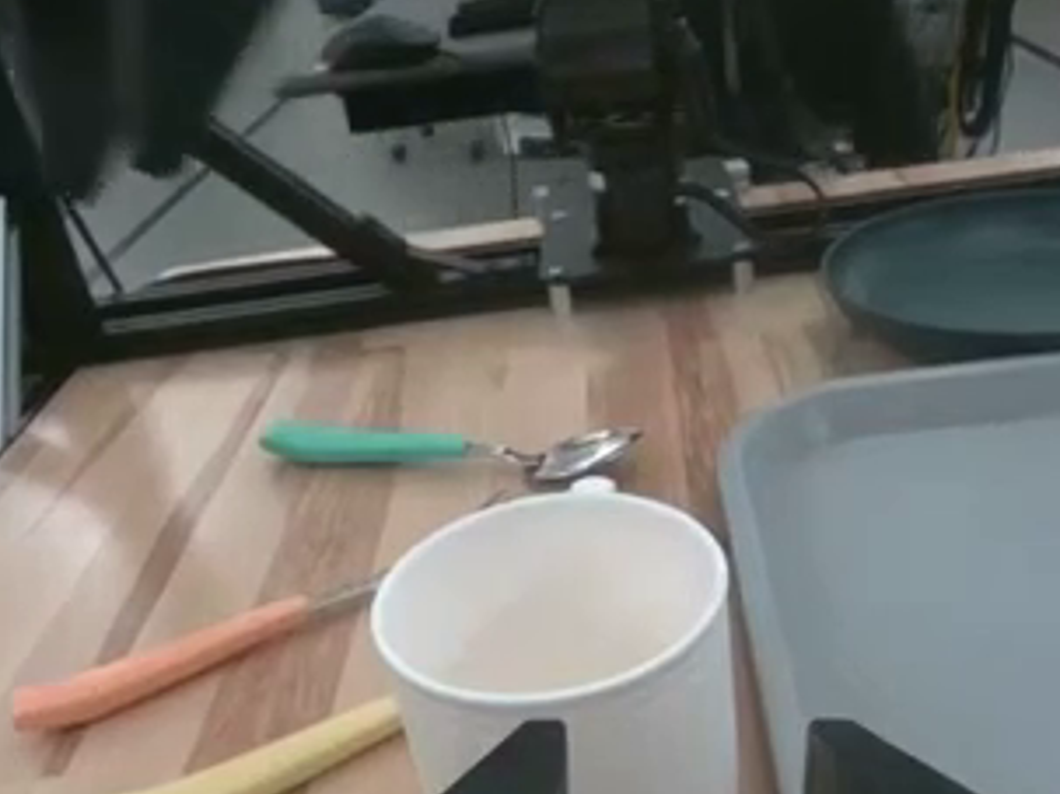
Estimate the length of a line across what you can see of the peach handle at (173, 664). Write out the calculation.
Actual size ≈ 10.3 cm
Edges: (16, 718), (301, 621)
Size in the image = √((301 − 16)² + (718 − 621)²) = 301 px
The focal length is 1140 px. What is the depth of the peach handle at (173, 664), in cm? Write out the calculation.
Distance = focal length × actual size ÷ size in the image = 1140 × 10.3 ÷ 301 = 39.0 cm
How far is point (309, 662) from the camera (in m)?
0.415
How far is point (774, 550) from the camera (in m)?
0.430
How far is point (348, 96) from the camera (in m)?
1.097
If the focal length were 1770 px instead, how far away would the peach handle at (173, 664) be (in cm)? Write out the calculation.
Distance = focal length × actual size ÷ size in the image = 1770 × 10.3 ÷ 301 = 60.6 cm
